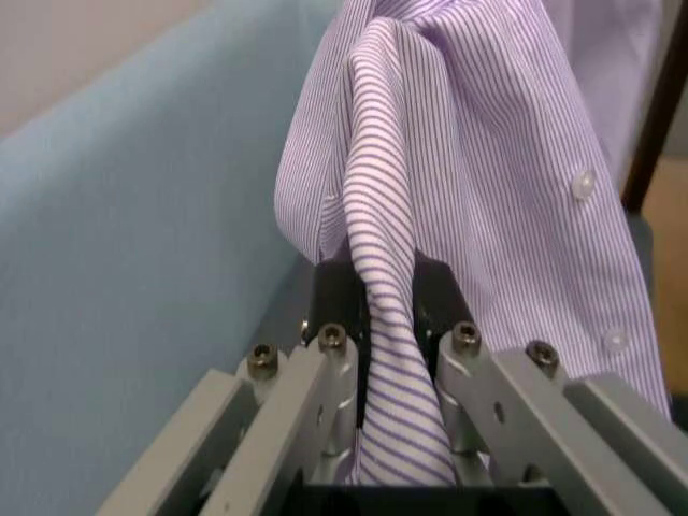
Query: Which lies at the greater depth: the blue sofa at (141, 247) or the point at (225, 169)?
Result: the point at (225, 169)
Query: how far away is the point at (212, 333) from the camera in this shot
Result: roughly 59.8 cm
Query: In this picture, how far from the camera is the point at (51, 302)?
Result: roughly 39.2 cm
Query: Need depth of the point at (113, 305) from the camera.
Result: roughly 45.3 cm
